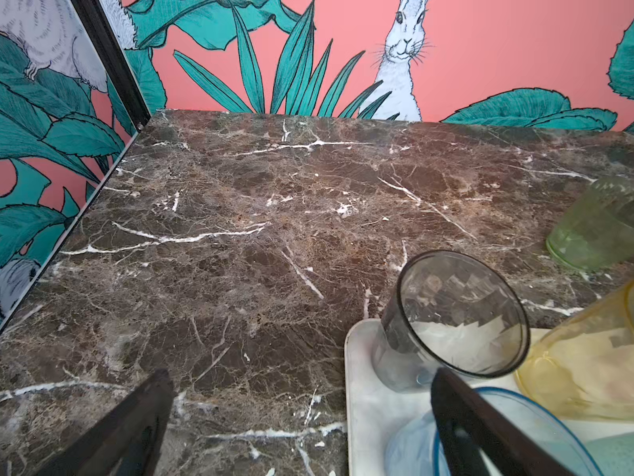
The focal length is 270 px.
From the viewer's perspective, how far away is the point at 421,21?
451mm

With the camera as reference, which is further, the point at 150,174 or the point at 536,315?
the point at 150,174

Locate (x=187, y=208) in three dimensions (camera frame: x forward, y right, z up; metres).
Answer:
(0.404, -0.204, 0.043)

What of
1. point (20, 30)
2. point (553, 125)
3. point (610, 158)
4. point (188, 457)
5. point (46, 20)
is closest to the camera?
point (188, 457)

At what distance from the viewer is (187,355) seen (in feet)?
0.95

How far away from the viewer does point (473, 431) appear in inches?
3.08

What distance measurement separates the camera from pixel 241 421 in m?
0.26

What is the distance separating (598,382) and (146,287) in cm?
44.5

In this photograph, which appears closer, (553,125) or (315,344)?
(315,344)

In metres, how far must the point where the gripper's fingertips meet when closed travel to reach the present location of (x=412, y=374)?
0.14

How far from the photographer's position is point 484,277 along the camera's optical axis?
20.7 cm

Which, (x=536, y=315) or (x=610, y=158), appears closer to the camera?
(x=536, y=315)

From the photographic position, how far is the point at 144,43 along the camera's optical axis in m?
0.47

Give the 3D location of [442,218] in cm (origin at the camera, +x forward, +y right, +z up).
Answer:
(42.2, 18.9, 2.9)

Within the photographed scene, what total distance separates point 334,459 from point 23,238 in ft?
1.59

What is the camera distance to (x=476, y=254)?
15.27 inches

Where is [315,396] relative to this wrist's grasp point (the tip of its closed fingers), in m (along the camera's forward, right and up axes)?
(0.183, 0.004, -0.103)

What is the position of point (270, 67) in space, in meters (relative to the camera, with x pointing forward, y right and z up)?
(0.500, -0.091, 0.306)

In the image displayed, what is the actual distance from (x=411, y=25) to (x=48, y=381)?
0.68m

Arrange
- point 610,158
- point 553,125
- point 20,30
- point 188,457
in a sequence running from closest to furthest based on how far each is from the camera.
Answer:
point 188,457 → point 20,30 → point 610,158 → point 553,125

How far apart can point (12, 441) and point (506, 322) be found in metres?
0.44

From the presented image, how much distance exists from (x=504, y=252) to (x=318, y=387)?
12.13 inches

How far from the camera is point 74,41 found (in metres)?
0.41

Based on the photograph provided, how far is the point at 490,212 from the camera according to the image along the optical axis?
0.43 m

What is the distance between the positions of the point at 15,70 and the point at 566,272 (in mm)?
780

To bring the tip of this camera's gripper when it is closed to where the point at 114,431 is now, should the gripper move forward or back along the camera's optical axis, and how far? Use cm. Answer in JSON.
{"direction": "back", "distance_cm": 3.0}

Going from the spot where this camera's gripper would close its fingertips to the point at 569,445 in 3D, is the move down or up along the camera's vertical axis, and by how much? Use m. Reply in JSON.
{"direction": "down", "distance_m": 0.051}
